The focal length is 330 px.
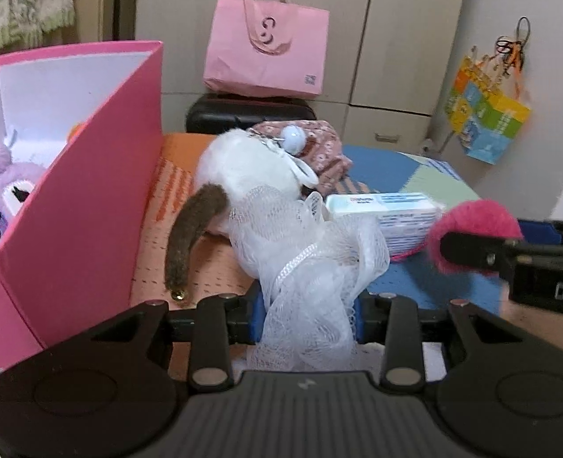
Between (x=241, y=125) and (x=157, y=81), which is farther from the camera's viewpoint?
(x=241, y=125)

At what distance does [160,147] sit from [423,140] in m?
1.11

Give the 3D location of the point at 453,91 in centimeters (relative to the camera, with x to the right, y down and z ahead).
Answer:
(51.2, -40.7, 82.9)

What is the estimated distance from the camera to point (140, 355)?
0.07 m

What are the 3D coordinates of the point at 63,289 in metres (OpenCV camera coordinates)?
(-0.070, 0.020, 0.088)

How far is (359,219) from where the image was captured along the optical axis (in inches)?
5.15

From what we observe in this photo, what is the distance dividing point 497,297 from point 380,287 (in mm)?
99

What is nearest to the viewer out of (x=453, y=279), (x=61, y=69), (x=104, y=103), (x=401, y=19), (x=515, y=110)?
(x=104, y=103)

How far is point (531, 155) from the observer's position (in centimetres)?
63.0

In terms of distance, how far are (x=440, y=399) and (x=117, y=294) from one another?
5.89 inches

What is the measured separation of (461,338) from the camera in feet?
0.23

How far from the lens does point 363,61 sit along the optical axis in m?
0.94

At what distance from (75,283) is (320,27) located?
0.89m

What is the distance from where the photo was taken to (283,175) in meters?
0.21

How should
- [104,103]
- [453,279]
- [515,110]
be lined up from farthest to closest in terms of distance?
[515,110] → [453,279] → [104,103]

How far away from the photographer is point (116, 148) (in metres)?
0.15

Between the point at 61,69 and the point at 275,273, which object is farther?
the point at 61,69

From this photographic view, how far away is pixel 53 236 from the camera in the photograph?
82 millimetres

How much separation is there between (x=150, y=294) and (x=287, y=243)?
0.340 feet

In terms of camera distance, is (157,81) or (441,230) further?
(157,81)

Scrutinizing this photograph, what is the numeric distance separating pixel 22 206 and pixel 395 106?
46.21 inches

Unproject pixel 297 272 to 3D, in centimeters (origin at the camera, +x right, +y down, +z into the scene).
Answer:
(0.6, 1.6, 12.1)

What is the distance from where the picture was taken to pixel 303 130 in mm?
236
